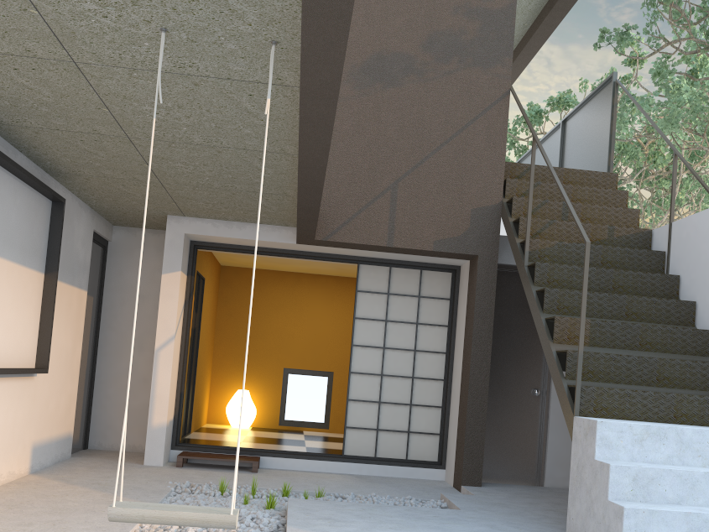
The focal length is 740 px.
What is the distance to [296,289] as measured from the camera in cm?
975

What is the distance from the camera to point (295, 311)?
9709 mm

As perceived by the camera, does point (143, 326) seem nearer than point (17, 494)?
No

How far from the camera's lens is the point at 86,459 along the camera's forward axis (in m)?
6.32

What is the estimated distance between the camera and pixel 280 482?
5885mm

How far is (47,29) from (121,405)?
189 inches

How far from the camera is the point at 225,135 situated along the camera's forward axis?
4169mm

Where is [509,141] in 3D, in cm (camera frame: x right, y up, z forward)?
(279, 223, 1361)

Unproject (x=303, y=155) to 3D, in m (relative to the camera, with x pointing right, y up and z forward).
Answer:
(-0.27, 0.57, 3.91)

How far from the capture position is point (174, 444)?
6.65m

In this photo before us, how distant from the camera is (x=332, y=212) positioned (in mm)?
6380

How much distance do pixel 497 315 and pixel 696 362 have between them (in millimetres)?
2293

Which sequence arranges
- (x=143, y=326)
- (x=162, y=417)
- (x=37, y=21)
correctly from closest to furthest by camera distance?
(x=37, y=21) < (x=162, y=417) < (x=143, y=326)

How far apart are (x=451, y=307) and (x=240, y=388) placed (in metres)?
3.60

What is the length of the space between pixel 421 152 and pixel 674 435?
3.35 m

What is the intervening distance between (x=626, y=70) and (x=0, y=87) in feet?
58.6

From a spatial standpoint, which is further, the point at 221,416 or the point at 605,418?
the point at 221,416

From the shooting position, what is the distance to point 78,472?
220 inches

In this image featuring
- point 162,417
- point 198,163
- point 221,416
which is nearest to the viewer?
point 198,163

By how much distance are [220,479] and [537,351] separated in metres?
3.08

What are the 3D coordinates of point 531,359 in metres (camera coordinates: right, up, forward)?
(1.63, -0.86, 6.77)

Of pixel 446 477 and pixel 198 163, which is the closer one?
pixel 198 163

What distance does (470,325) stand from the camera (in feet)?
21.2
